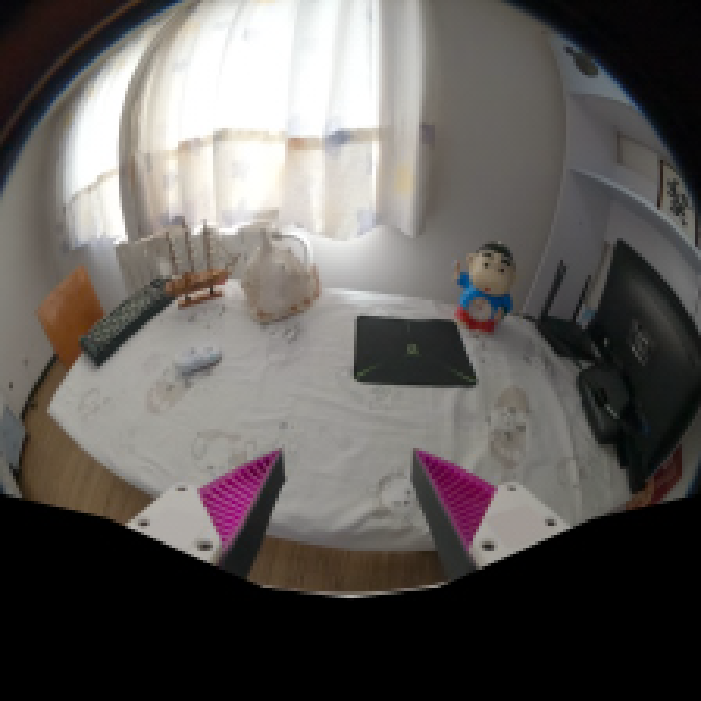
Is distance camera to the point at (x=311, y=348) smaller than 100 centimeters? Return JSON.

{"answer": true}

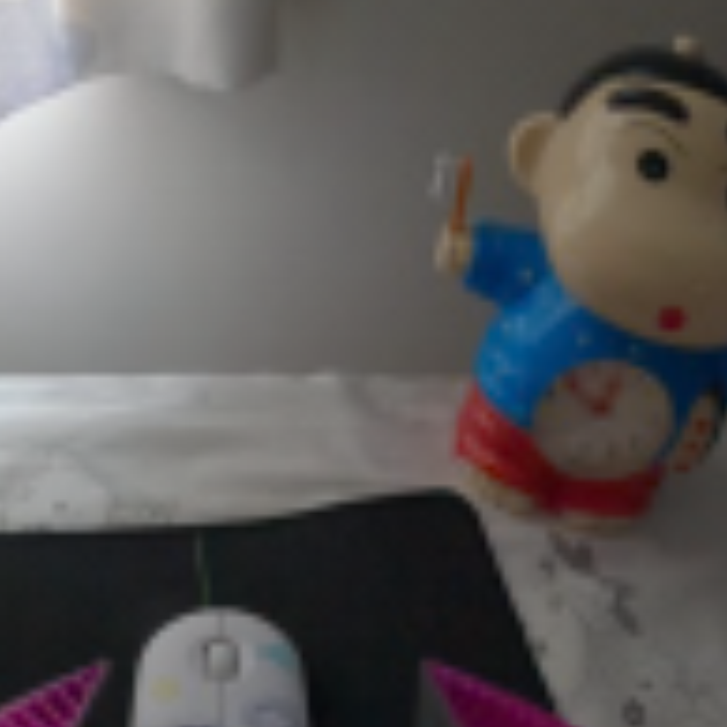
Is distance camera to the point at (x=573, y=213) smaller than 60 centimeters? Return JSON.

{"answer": true}

